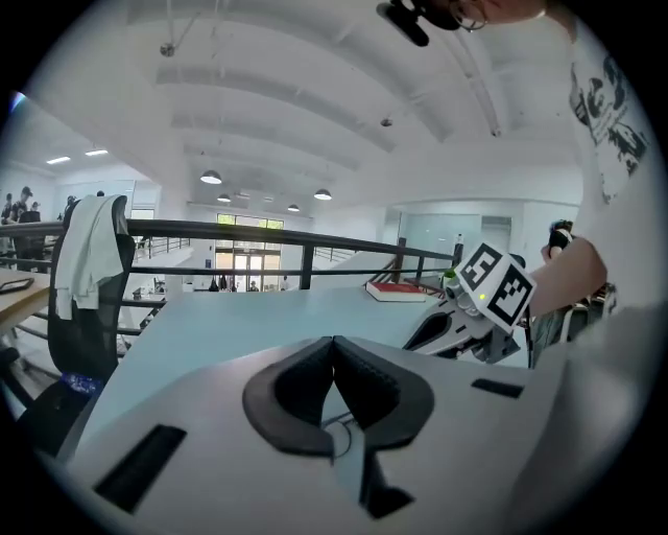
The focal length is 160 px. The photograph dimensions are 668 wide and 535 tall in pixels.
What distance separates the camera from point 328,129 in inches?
132.44

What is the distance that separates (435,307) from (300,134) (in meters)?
4.93

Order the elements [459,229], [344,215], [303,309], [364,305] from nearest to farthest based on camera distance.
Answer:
[303,309]
[364,305]
[459,229]
[344,215]

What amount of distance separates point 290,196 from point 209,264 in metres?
4.26

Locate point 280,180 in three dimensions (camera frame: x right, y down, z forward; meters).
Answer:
(-2.070, -3.118, 5.453)

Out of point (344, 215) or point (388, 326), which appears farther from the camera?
point (344, 215)

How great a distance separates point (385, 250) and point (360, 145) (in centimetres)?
428.6

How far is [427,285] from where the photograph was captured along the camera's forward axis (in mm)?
1246

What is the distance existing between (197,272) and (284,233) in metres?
0.49

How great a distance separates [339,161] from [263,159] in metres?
2.47

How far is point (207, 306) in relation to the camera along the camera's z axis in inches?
16.24

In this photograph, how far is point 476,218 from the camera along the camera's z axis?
3.63m

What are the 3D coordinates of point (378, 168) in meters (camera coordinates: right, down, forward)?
(1.394, -2.979, 4.520)

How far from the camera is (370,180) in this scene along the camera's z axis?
15.838 feet

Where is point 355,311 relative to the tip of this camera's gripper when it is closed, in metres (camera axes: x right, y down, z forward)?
(0.069, 0.132, 0.457)

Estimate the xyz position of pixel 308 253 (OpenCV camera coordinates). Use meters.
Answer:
(-0.158, -0.052, 0.943)

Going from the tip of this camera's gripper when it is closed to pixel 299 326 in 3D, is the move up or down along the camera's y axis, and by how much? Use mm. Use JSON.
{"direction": "down", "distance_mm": 128}

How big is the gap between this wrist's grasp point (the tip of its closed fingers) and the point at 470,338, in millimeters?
150

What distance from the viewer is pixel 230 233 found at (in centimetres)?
64.9

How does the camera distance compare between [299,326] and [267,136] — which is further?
[267,136]

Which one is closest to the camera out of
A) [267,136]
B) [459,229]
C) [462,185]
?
[462,185]

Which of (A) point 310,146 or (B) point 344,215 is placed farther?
(B) point 344,215

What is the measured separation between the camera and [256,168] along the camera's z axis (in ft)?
15.26

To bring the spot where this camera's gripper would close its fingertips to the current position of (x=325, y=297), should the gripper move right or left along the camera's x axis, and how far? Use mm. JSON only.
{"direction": "left", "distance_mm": 50}

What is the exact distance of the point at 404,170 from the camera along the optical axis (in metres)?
3.90

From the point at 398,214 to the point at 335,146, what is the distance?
309.1 cm

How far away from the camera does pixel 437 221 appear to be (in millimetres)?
4494
